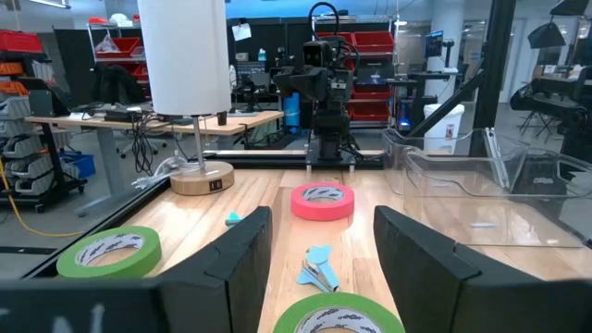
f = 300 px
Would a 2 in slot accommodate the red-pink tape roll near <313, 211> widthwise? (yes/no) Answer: no
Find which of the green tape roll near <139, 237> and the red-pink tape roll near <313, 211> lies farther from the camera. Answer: the red-pink tape roll
